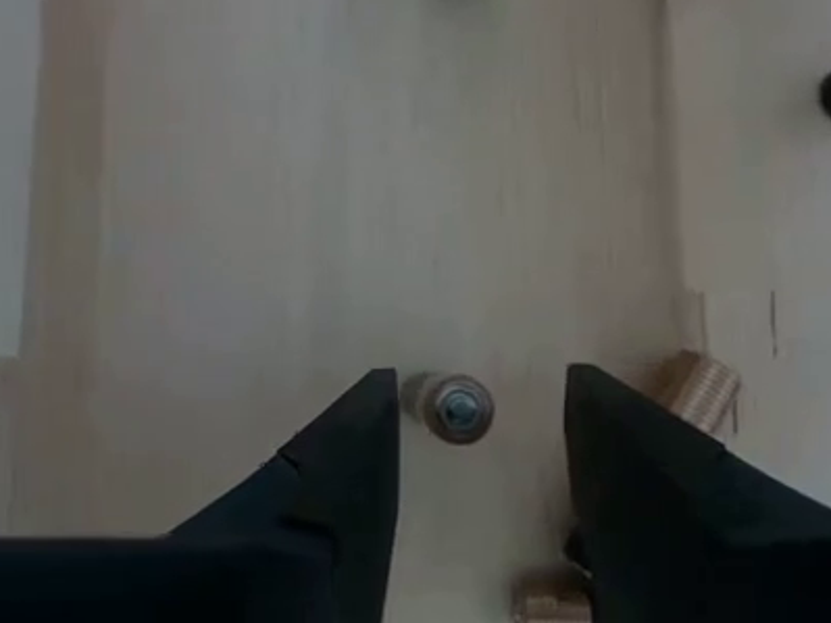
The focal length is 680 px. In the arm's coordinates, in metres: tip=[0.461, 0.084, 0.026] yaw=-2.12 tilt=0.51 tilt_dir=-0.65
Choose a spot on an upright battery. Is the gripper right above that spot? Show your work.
Upright battery: at (459, 407)
Spot straight below the gripper: (468, 394)
Offset right in the picture: about -0.003 m
Offset up in the picture: about -0.002 m
Picture right, in the arm's axes = (cos(yaw), sin(yaw)) = (cos(-2.12), sin(-2.12)) = (-0.522, -0.853)
Picture up, in the arm's axes = (-sin(yaw), cos(yaw)) = (0.853, -0.522)
Move = offset right * picture right + offset up * picture up = -0.003 * (-0.522, -0.853) + (-0.002) * (0.853, -0.522) = (0.000, 0.004) m
Target = tip + move = (0.461, 0.084) + (0.000, 0.004) = (0.461, 0.088) m
Length of the move = sqrt(0.000^2 + 0.004^2) = 0.004 m
Lined up (within 0.02 m)? 0.004 < 0.02, so yes
